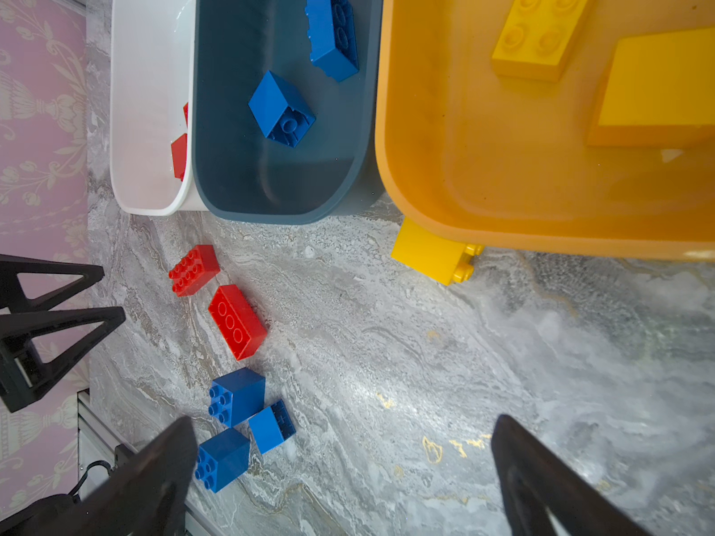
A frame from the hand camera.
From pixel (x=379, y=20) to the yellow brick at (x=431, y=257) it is 115 mm.
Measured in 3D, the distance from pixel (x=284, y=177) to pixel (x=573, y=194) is 209 mm.
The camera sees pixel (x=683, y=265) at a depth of 146 mm.
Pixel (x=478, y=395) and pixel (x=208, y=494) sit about 353 mm from each other.
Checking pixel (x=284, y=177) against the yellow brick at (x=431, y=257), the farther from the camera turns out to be pixel (x=284, y=177).
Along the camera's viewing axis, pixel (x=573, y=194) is 162 mm out.
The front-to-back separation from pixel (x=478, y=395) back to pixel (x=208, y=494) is 164 mm.
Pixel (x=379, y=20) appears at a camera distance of 145 mm.
